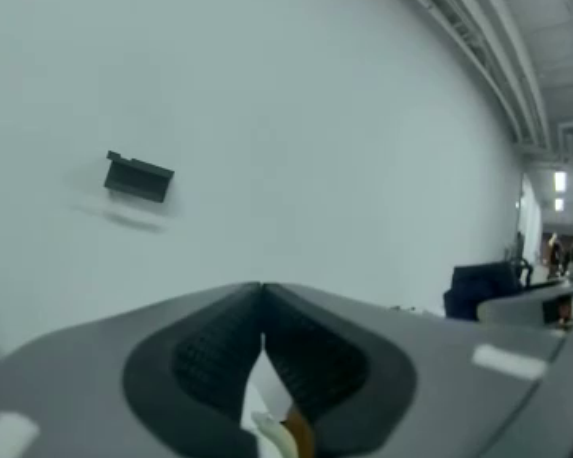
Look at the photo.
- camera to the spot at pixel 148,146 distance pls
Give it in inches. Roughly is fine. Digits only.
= 22
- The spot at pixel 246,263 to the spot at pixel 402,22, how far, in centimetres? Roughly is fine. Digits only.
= 152
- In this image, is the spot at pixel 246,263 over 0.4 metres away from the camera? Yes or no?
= Yes.
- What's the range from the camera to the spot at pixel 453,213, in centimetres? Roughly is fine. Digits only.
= 150
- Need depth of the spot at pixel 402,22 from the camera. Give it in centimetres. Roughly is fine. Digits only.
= 99
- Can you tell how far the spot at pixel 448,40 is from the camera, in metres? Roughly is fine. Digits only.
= 1.27
